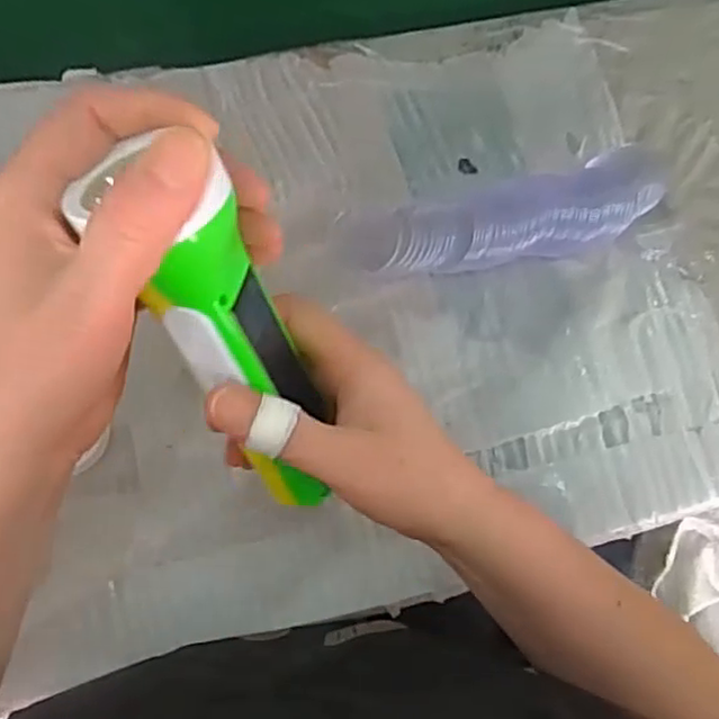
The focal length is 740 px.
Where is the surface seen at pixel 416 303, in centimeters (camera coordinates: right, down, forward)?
(3.4, -3.0, 44.1)

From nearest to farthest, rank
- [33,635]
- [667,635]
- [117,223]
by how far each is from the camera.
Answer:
1. [117,223]
2. [667,635]
3. [33,635]

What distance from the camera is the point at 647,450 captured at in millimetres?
433

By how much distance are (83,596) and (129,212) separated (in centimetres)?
24.2

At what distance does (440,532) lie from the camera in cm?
31.1

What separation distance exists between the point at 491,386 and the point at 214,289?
0.710 feet

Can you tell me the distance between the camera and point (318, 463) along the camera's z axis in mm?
294

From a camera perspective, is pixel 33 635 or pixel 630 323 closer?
pixel 33 635

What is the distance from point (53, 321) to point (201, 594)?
203 mm

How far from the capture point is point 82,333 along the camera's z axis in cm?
23.4

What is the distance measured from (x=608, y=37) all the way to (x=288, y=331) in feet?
1.015

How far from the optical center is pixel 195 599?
15.04 inches

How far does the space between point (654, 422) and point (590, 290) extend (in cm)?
8.8

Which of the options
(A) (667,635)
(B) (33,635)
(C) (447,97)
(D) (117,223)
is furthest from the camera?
(C) (447,97)

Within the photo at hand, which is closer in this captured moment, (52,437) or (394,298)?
(52,437)

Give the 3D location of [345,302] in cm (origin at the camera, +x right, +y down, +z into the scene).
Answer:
(-0.7, -3.0, 43.9)

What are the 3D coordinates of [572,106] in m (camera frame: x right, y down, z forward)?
(0.131, -0.150, 0.479)

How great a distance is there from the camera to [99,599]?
0.376 m

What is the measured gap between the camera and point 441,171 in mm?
466

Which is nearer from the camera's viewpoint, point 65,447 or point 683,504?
point 65,447

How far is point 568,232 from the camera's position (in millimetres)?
436

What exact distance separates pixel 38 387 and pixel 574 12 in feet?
1.342

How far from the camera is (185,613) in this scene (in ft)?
1.242
